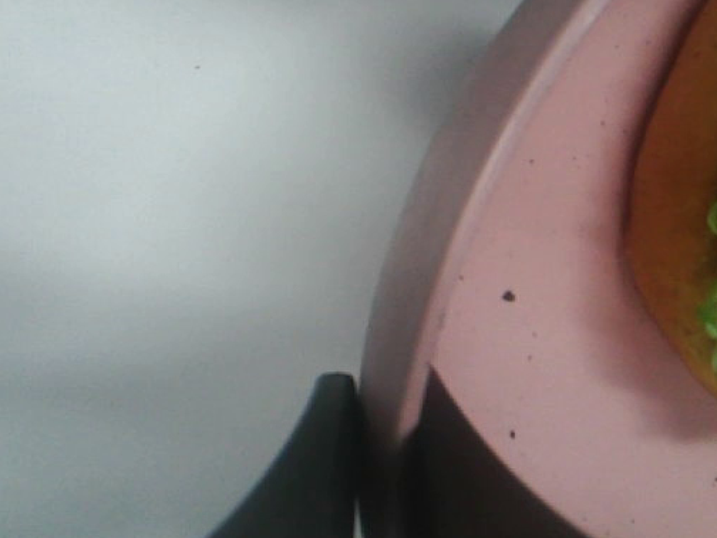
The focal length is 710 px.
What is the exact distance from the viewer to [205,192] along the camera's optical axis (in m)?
0.20

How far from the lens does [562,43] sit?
0.09 meters

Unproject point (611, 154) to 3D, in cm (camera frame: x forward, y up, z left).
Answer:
(13.6, 2.2, -4.8)

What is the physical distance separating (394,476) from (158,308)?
0.12 metres

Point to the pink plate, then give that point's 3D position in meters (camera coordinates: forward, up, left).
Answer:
(532, 349), at (0.133, -0.015, -0.032)

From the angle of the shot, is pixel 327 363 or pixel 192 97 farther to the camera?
pixel 327 363

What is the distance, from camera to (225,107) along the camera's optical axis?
204mm

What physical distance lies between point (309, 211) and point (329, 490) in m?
0.14

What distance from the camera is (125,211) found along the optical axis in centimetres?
19.2

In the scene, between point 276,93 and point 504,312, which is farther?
point 276,93

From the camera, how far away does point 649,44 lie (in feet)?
0.43

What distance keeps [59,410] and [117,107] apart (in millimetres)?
82

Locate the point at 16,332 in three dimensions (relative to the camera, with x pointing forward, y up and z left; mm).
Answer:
(182, -16, 86)

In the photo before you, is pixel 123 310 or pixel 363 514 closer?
pixel 363 514

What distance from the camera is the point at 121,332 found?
196 millimetres

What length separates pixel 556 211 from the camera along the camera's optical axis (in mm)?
132

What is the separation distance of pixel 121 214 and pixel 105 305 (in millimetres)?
25

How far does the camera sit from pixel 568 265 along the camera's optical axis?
13.6cm
